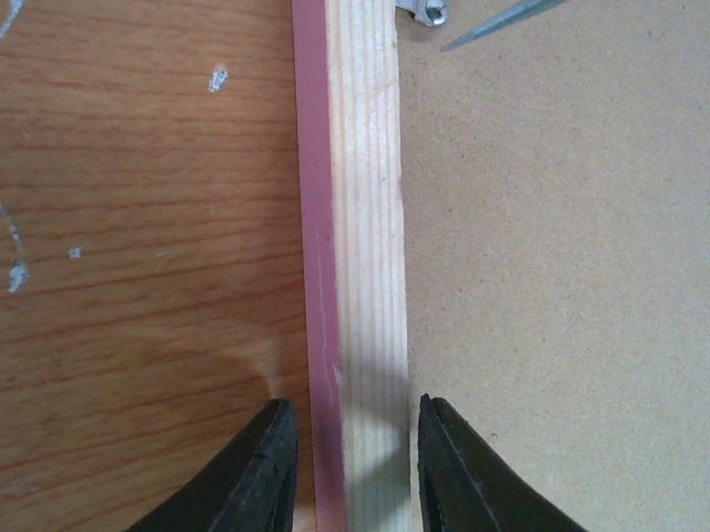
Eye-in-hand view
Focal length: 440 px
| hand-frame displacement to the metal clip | Right 1.7cm, up 8.2cm, forward 4.6cm |
